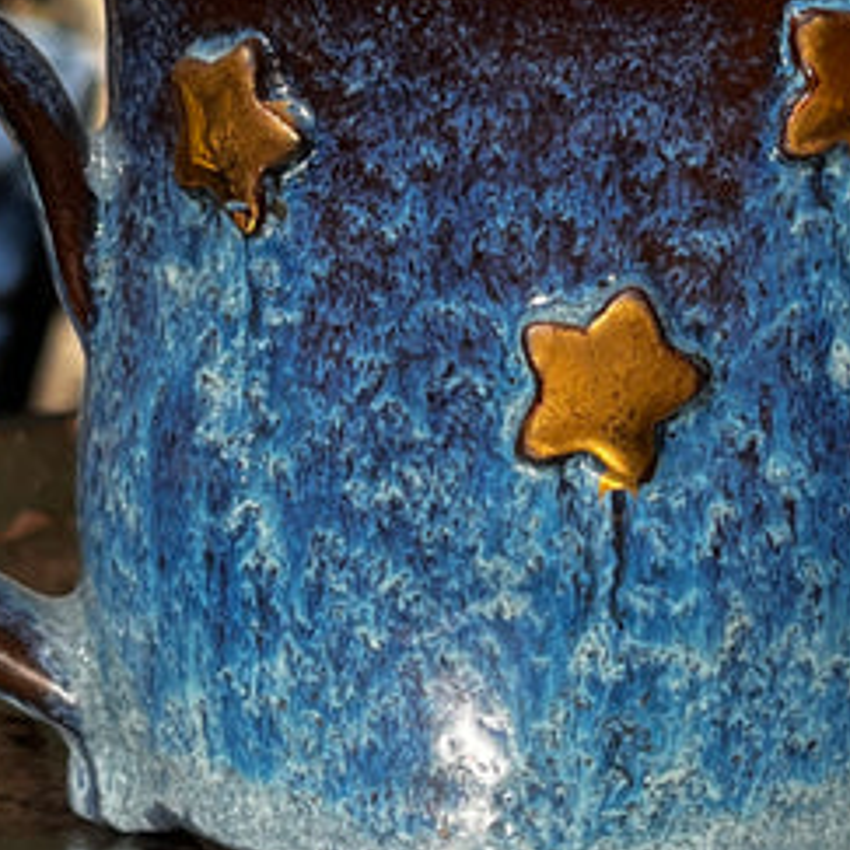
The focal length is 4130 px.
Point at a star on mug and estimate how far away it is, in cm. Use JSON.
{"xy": [606, 390], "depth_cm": 35.8}
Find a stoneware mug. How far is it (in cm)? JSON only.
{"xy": [473, 379], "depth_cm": 36.1}
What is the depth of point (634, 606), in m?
0.362
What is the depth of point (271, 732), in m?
0.369
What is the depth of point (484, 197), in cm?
36.0
